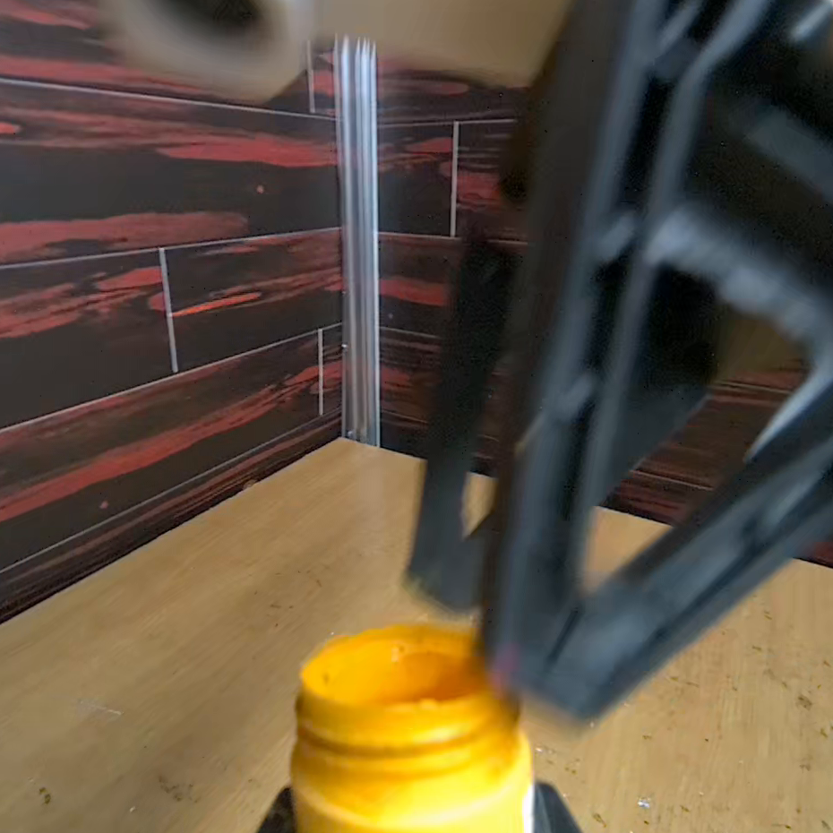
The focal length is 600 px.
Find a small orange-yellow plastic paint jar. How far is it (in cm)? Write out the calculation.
Position in the image: (411, 774)
Endpoints: (295, 810), (531, 810)
Size in pixels = 531 - 295 = 236 px
Actual size: about 2.9 cm
Depth = focal length * actual size / size in pixels = 600 * 2.9 / 236 = 7.4 cm
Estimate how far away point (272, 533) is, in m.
0.615
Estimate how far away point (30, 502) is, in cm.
49.4
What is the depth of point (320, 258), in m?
0.729
